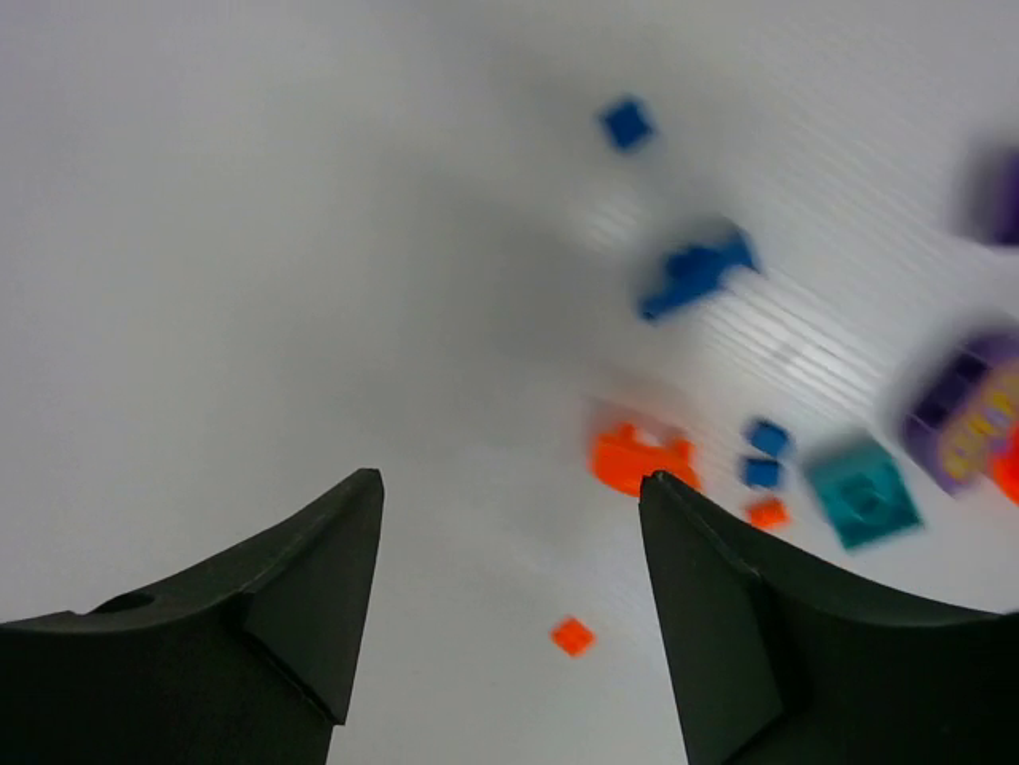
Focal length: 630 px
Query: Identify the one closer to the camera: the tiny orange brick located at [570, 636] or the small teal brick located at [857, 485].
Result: The small teal brick is closer to the camera.
